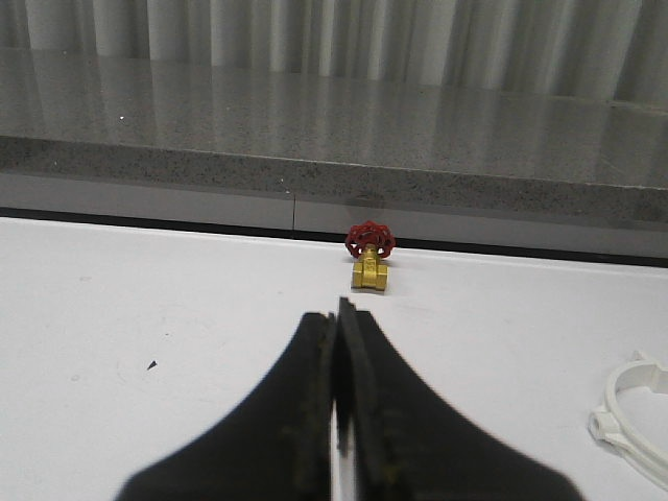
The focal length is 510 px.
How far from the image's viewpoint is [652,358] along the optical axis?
0.399 meters

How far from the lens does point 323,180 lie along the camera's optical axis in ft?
1.830

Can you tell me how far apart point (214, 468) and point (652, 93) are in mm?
1264

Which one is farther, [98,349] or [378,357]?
[98,349]

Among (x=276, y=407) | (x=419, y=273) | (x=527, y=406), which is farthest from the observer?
(x=419, y=273)

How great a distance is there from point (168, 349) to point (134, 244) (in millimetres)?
185

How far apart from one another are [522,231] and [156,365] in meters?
0.407

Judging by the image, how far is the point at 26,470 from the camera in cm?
29.2

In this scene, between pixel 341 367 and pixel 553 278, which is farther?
pixel 553 278

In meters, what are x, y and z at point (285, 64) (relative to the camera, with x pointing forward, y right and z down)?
(1.064, -0.102, -0.338)

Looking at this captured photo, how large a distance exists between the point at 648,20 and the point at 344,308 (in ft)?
3.881

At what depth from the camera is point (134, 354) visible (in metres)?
0.387

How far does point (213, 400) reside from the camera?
0.350 meters

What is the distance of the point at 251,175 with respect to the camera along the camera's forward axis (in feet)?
1.834

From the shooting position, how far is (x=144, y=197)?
1.889 ft

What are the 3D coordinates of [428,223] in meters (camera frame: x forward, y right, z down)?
(0.577, 0.106, -0.004)

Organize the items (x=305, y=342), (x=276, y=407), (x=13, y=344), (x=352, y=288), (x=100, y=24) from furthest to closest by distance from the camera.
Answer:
(x=100, y=24), (x=352, y=288), (x=13, y=344), (x=305, y=342), (x=276, y=407)

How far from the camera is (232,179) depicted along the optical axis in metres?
0.562

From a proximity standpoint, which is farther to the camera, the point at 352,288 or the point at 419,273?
the point at 419,273

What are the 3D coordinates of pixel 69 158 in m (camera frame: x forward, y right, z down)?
(0.558, -0.287, -0.075)

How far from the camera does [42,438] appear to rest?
312 millimetres

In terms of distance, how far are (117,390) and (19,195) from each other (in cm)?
34.0

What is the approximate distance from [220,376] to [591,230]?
0.435 metres
